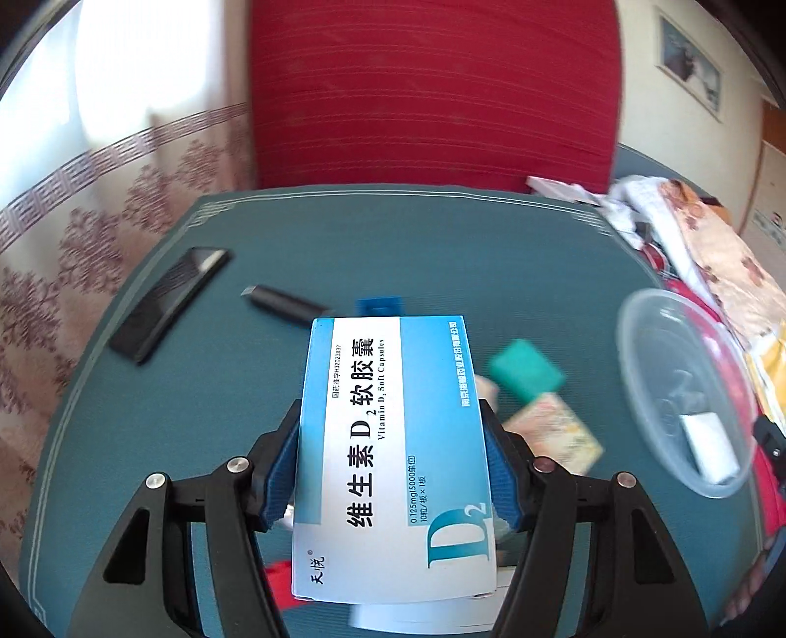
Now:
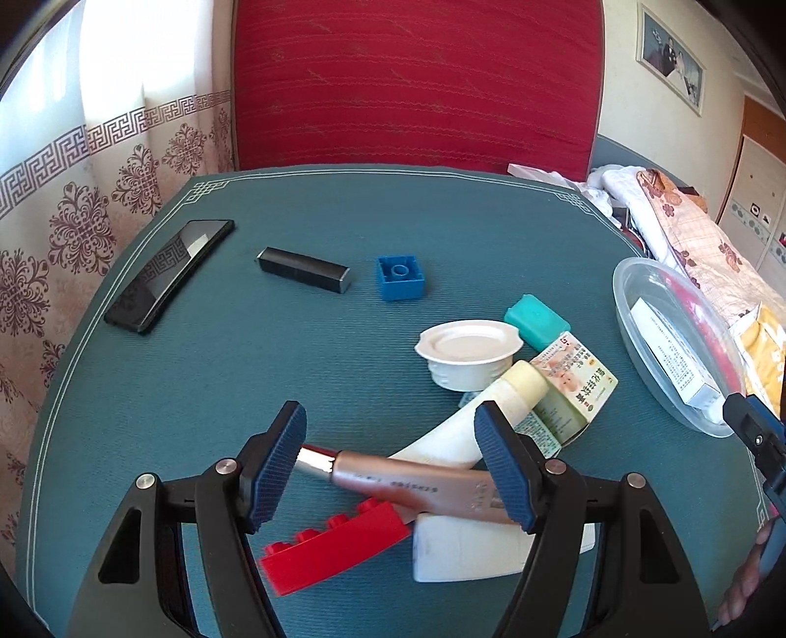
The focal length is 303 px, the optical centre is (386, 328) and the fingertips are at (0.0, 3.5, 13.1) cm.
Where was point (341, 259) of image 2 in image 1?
[333, 295]
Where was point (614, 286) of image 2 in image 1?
[621, 321]
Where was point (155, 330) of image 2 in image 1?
[153, 358]
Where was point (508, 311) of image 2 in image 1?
[494, 358]
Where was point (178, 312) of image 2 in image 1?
[174, 342]
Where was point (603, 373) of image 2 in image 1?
[583, 442]
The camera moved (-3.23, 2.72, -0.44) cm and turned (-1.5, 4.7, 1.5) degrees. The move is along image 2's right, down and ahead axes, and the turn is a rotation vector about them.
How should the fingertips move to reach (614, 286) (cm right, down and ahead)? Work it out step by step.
In image 1: (621, 321)
Lens distortion: too large to triangulate
Estimated depth ≈ 22.2 cm
Right of the camera ≈ 21.3 cm
Down from the camera ≈ -3.9 cm
Offset = (right, down, depth) - fingertips = (21.3, -3.9, 22.2) - (0.0, 3.5, 13.1) = (21.3, -7.4, 9.1) cm
Would closing now pinch that exact spot? no
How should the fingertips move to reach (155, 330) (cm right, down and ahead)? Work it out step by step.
In image 1: (153, 358)
Lens distortion: too large to triangulate
Estimated depth ≈ 19.9 cm
Right of the camera ≈ -19.3 cm
Down from the camera ≈ 0.2 cm
Offset = (right, down, depth) - fingertips = (-19.3, 0.2, 19.9) - (0.0, 3.5, 13.1) = (-19.3, -3.3, 6.8) cm
Would closing now pinch that exact spot? no
